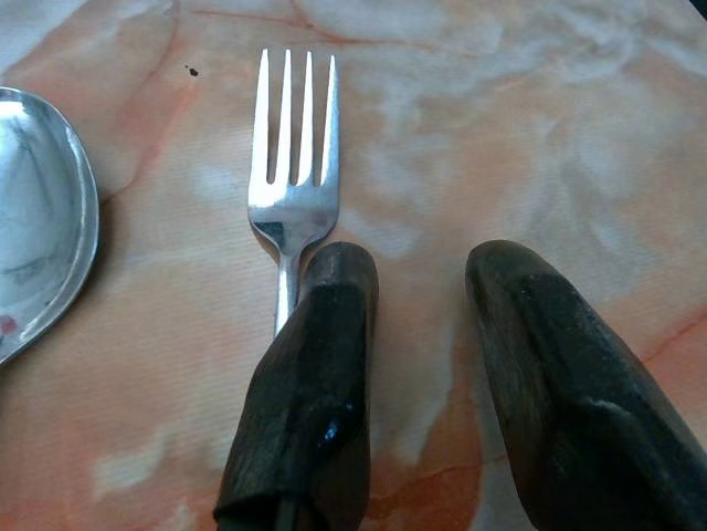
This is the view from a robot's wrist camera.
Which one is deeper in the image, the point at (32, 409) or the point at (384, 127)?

the point at (384, 127)

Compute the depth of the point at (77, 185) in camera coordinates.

97 mm

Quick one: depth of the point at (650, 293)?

111 mm

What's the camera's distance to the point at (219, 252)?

104 mm

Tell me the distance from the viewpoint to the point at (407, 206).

116 mm

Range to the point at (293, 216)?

111 mm

